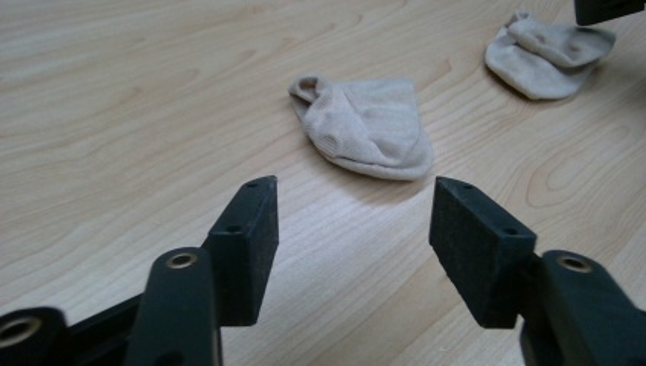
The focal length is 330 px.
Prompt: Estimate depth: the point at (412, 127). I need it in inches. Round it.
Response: 8

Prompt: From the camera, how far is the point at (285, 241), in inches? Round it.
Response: 7

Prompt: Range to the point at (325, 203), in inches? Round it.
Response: 7

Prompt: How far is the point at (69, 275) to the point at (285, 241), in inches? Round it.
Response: 4

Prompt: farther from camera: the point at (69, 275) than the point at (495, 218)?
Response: Yep.

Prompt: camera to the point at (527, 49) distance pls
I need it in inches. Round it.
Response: 11

